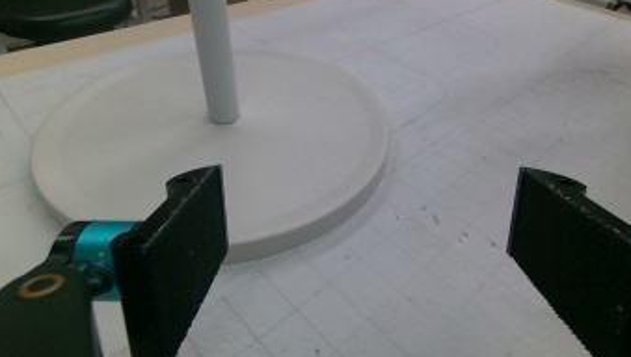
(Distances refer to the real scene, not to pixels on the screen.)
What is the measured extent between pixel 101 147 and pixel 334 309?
158 millimetres

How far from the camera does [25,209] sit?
207mm

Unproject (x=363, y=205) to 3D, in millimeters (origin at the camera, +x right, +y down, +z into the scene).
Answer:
(26, 14, 217)

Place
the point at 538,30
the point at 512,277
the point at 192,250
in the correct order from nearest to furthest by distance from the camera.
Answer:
the point at 192,250, the point at 512,277, the point at 538,30

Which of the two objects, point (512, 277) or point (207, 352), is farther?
point (512, 277)

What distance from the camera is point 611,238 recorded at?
0.068m

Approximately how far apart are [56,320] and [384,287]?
5.63 inches

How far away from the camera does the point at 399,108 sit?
29.5cm

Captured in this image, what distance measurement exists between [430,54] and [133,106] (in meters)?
0.258

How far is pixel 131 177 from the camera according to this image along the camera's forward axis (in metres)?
0.212

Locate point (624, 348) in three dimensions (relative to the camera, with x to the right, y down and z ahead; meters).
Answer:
(0.052, 0.029, 0.066)

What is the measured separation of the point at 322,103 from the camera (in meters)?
0.275

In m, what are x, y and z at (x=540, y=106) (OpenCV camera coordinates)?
(0.175, -0.056, 0.305)

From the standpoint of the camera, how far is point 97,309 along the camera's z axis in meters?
0.167

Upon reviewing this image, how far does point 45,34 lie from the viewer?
0.916m

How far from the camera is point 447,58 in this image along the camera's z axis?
0.364 metres

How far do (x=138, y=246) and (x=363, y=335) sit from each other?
0.117 metres

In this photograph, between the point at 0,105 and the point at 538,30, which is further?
the point at 538,30

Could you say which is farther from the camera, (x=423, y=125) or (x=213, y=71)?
(x=423, y=125)

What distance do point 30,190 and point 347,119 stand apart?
0.596 ft

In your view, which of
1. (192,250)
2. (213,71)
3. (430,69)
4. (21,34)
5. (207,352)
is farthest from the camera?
(21,34)

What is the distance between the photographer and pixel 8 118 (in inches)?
10.50

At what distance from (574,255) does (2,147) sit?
0.289 meters
